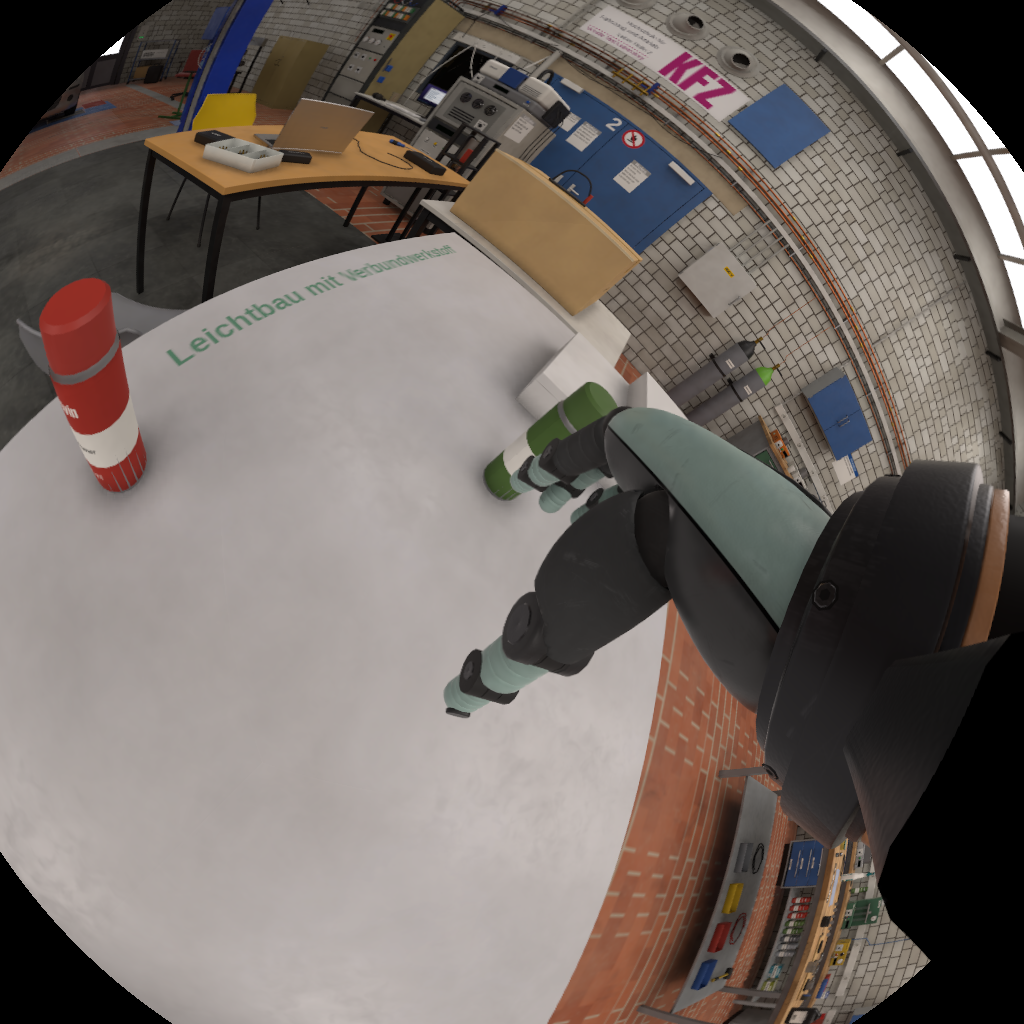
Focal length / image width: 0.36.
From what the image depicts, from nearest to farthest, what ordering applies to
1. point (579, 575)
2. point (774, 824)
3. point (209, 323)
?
1. point (579, 575)
2. point (209, 323)
3. point (774, 824)

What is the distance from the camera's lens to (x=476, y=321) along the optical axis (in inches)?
28.98

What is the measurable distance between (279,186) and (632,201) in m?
3.500

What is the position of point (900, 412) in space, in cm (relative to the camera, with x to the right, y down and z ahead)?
(462.4, -118.4, 253.3)

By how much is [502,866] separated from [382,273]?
39.25 inches

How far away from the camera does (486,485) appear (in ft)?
1.776

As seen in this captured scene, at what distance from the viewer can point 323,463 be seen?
1.305 ft

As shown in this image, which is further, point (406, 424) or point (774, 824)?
point (774, 824)

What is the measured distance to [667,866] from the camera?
1.257 metres

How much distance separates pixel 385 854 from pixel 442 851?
6.5 cm

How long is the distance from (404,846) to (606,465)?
0.406 metres

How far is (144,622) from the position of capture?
0.207 meters

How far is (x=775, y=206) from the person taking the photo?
2.060 metres

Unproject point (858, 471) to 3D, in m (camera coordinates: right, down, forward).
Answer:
(4.423, -0.517, 3.238)

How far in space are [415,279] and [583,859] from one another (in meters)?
1.090

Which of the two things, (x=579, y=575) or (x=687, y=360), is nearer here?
(x=579, y=575)

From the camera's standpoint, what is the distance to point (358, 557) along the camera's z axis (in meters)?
0.381

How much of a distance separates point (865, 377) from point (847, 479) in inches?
55.10

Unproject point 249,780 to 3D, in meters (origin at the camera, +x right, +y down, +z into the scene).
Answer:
(-0.236, 0.241, 0.210)

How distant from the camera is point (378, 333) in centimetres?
54.1

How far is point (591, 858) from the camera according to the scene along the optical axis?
1.177 feet

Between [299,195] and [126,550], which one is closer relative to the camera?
[126,550]

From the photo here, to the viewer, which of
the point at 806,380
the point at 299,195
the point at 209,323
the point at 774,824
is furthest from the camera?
the point at 806,380
